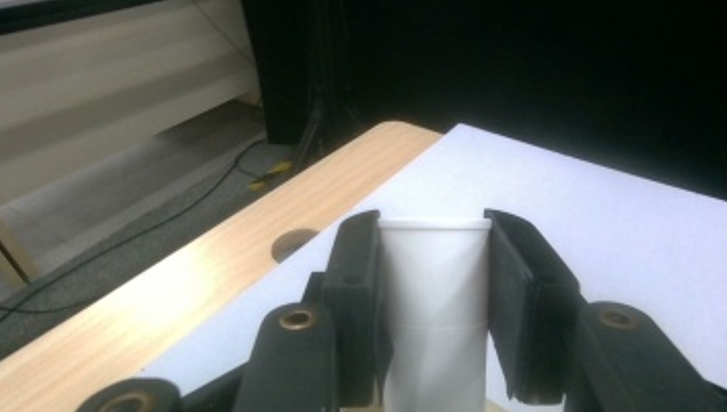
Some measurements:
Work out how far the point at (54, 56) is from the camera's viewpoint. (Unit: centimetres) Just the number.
119.6
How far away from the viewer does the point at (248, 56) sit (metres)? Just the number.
1.736
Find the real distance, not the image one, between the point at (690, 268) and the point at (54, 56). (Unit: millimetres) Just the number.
1422
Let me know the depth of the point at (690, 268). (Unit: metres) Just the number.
0.322
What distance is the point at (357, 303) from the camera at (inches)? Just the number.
2.9
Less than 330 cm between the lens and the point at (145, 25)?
yep
